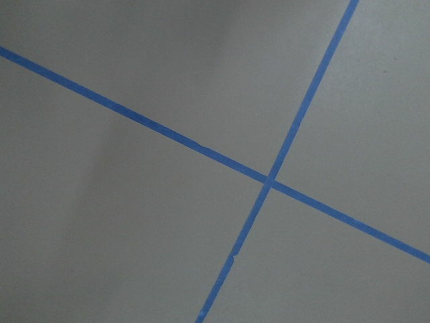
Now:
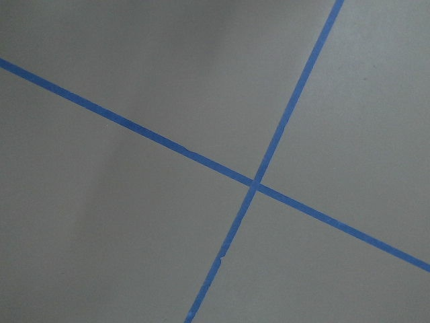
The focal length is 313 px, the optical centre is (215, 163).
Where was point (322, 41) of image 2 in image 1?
[341, 31]
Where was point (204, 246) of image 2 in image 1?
[216, 245]
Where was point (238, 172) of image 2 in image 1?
[251, 169]
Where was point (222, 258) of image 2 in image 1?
[234, 257]
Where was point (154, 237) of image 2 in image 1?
[165, 235]
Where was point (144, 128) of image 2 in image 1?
[154, 123]
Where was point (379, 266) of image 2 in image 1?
[395, 266]
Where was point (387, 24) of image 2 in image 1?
[409, 14]
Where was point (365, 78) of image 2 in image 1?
[385, 70]
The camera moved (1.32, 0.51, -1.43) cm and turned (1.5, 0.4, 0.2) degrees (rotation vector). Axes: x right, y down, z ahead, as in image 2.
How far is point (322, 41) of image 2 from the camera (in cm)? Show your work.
Match in image 1: (341, 31)
Lens distortion: small
Corrected for the turn = (341, 31) rotated by (-1.5, -0.4, -0.2) degrees = (337, 40)
Shift in x = 337 - 322 = 15 px
Pixels from centre = 337 - 215 = 122 px
Depth = (focal length * move right - pixels from centre * move ahead) / shift = (313 * 1.32 - 122 * (-1.43)) / 15 = (413.16 - (-174.46)) / 15 = 587.62 / 15 = 39.2 cm
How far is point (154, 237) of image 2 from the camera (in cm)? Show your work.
Match in image 1: (165, 235)
Lens distortion: small
Corrected for the turn = (165, 235) rotated by (-1.5, -0.4, -0.2) degrees = (163, 244)
Shift in x = 163 - 154 = 9 px, too small to triangulate
Estimated depth ≈ 39.2 cm
